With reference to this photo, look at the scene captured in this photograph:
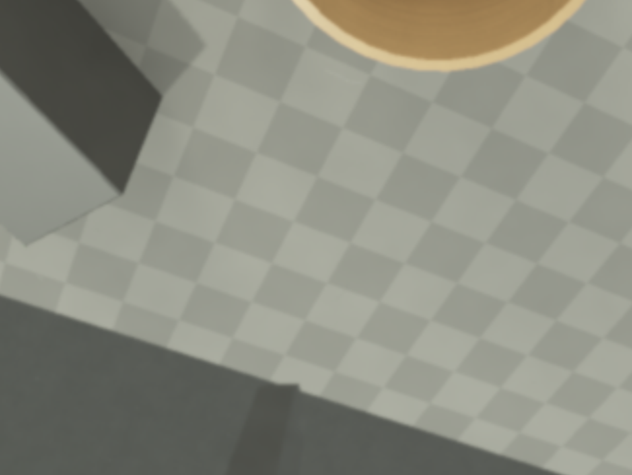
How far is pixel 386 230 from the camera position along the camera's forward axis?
0.411 metres

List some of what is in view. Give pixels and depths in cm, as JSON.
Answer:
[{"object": "box", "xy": [4, 84], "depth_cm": 30.4}]

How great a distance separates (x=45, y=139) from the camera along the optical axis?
31.6cm

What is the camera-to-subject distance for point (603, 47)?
345mm

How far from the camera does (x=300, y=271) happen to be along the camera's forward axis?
43.0cm

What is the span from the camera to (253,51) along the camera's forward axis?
362 millimetres

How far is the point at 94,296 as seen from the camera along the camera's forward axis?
1.482 ft

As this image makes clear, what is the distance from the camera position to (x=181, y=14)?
0.355 m

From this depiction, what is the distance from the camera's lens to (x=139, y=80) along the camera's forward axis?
1.204 ft
